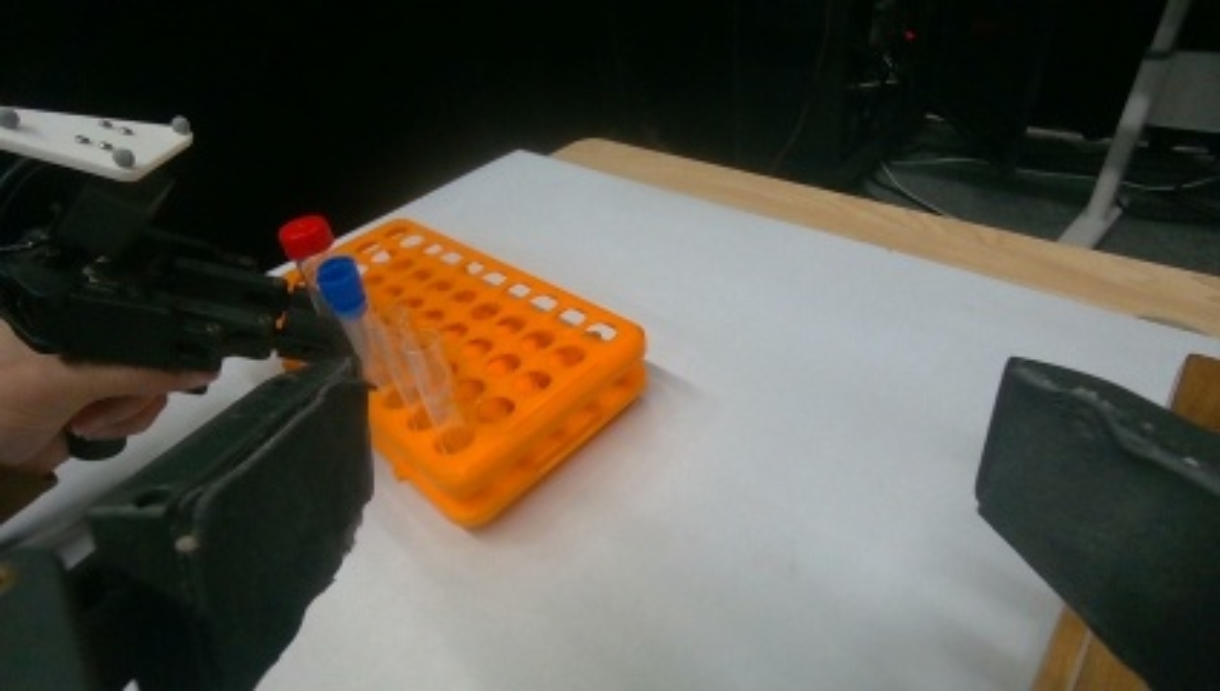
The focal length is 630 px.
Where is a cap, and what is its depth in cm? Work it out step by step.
Pixel: (340, 286)
Edge pixels: (334, 257), (347, 316)
Span in the image = √((347 - 334)² + (316 - 257)²) = 60 px
Real span ≈ 2.5 cm
Depth = focal length · real span / span in the image = 630 · 2.5 / 60 = 26.2 cm
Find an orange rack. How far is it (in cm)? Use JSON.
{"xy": [545, 352], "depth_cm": 30.7}
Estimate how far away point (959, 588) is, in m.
0.24
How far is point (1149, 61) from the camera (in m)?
1.23
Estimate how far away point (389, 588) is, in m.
0.27
